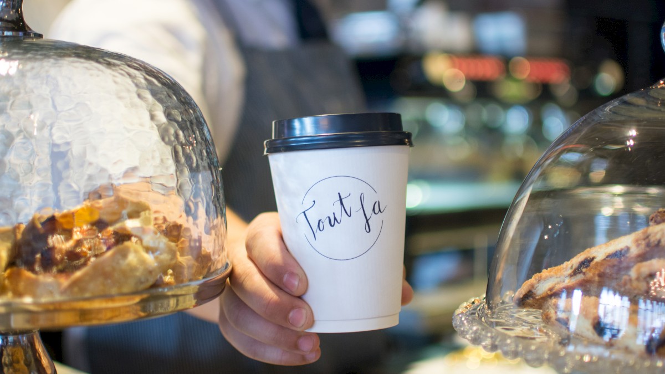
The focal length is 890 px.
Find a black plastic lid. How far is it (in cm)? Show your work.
Pixel: (338, 132)
Endpoints: (263, 144), (409, 133)
Span in pixels = √((409 - 263)² + (144 - 133)²) = 146 px
Real span ≈ 8.6 cm
Distance = focal length · real span / span in pixels = 890 · 8.6 / 146 = 52.4 cm
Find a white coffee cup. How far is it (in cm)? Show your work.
Pixel: (345, 213)
Endpoints: (331, 115), (359, 328)
Span in pixels = √((359 - 331)² + (328 - 115)²) = 215 px
Real span ≈ 13.0 cm
Distance = focal length · real span / span in pixels = 890 · 13.0 / 215 = 53.8 cm
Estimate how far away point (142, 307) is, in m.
0.438
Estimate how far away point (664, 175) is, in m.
0.495
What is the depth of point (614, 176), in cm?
50.9
